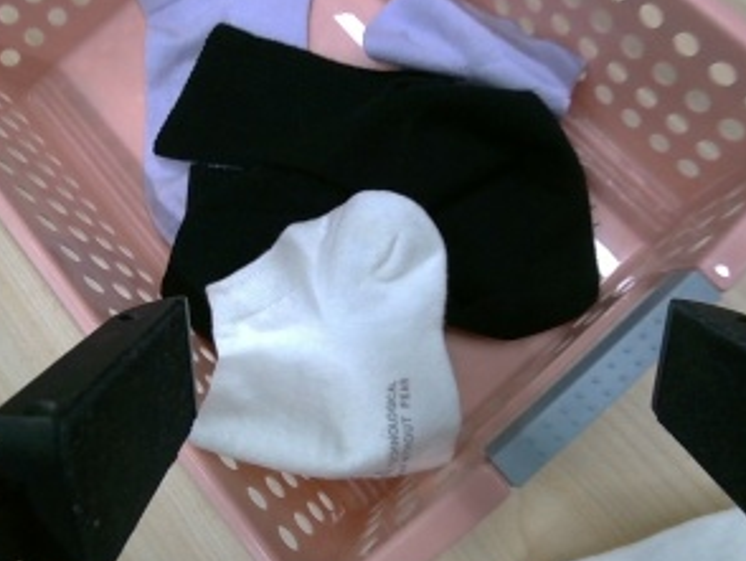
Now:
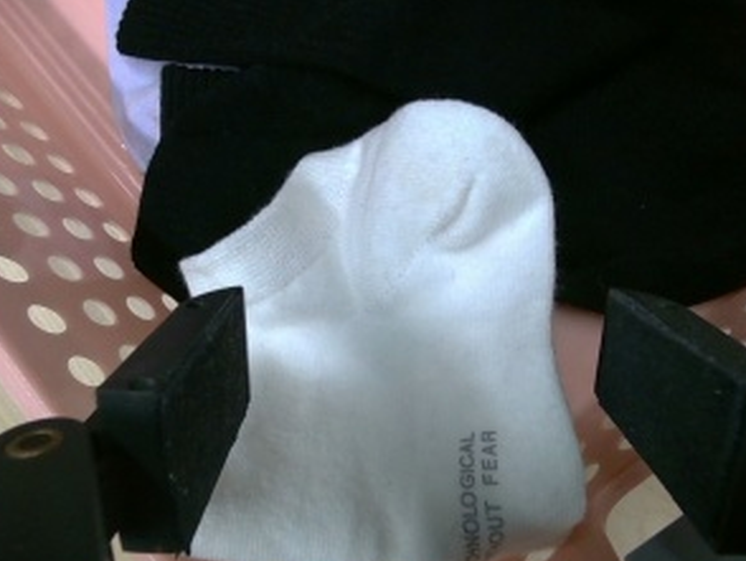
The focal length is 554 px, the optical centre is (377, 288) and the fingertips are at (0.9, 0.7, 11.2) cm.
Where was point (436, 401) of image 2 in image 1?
[373, 367]
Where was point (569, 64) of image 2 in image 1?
[460, 175]
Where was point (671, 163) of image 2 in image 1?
[525, 237]
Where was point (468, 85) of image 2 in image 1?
[397, 185]
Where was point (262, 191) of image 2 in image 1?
[260, 246]
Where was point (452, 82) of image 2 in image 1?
[387, 183]
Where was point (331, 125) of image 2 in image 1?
[307, 206]
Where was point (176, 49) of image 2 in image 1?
[200, 154]
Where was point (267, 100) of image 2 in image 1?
[265, 189]
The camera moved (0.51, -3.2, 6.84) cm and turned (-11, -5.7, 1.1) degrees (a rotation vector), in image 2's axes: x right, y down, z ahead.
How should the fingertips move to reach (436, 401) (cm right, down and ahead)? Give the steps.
In image 1: (373, 367)
Lens distortion: small
With the camera's turn undone = (373, 367) rotated by (11, 5.7, -1.1) degrees = (429, 260)
Disparity in y = 260 − 401 = -141 px
Pixels from centre = 260 − 288 = -28 px
Depth = (focal length × move down − pixels from centre × move ahead) ÷ disparity = (554 × (-3.2) − (-28) × 6.84) ÷ (-141) = (-1772.8 − (-191.52)) ÷ (-141) = -1581.28 ÷ (-141) = 11.2 cm
Right of the camera = (x − centre x) × depth ÷ focal length = (436 − 377) × 11.2 ÷ 554 = 1.2 cm
Down from the camera = (y − centre y) × depth ÷ focal length = (401 − 288) × 11.2 ÷ 554 = 2.3 cm
Offset = (right, down, depth) − fingertips = (1.2, 2.3, 11.2) − (0.9, 0.7, 11.2) = (0.3, 1.6, 0.0) cm
Between the fingers? maybe
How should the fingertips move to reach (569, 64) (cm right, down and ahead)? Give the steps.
In image 1: (460, 175)
Lens distortion: small
With the camera's turn undone = (460, 175) rotated by (11, 5.7, -1.1) degrees = (521, 52)
Disparity in x = 521 − 569 = -48 px
Pixels from centre = 521 − 377 = 144 px
Depth = (focal length × move right − pixels from centre × move ahead) ÷ disparity = (554 × 0.51 − 144 × 6.84) ÷ (-48) = (282.54 − 984.96) ÷ (-48) = -702.42 ÷ (-48) = 14.6 cm
Right of the camera = (x − centre x) × depth ÷ focal length = (569 − 377) × 14.6 ÷ 554 = 5.1 cm
Down from the camera = (y − centre y) × depth ÷ focal length = (64 − 288) × 14.6 ÷ 554 = -5.9 cm
Offset = (right, down, depth) − fingertips = (5.1, -5.9, 14.6) − (0.9, 0.7, 11.2) = (4.2, -6.6, 3.4) cm
Between the fingers? no
